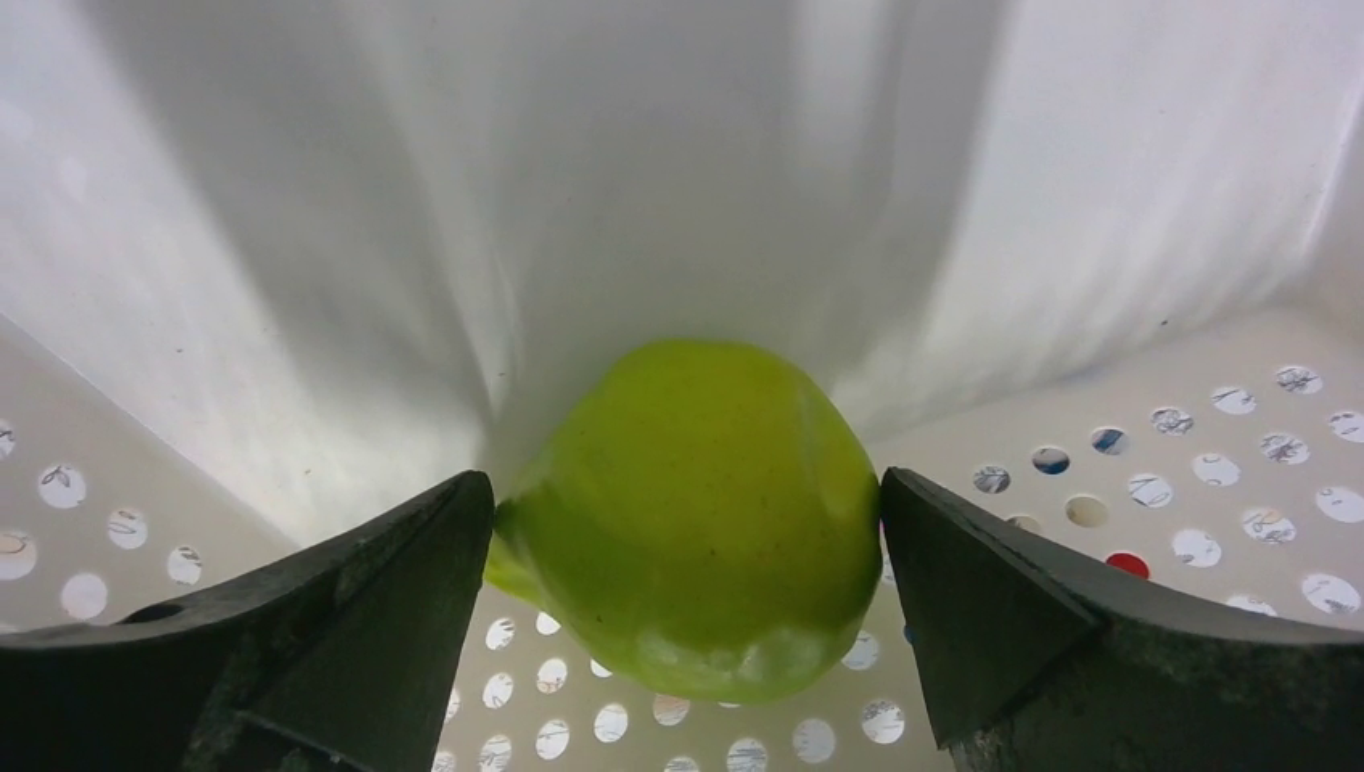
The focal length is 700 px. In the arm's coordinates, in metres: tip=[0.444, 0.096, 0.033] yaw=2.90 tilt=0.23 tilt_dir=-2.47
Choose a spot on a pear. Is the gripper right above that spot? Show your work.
Pear: at (695, 563)
Going straight down, the gripper lands at: (684, 479)
Error right in the picture: about -0.003 m
Error up in the picture: about 0.011 m (measured parallel to the ground, though from here the point appears below the landing spot)
Picture right, in the arm's axes = (cos(yaw), sin(yaw)) = (cos(2.90), sin(2.90)) = (-0.971, 0.239)
Picture up, in the arm's axes = (-sin(yaw), cos(yaw)) = (-0.239, -0.971)
Move = error right * picture right + error up * picture up = -0.003 * (-0.971, 0.239) + 0.011 * (-0.239, -0.971) = (0.000, -0.011) m
Goal = tip + move = (0.444, 0.096) + (0.000, -0.011) = (0.444, 0.085) m
Distance to move = sqrt(0.000^2 + (-0.011)^2) = 0.011 m
Lined up (within 0.02 m)? 0.011 < 0.02, so yes
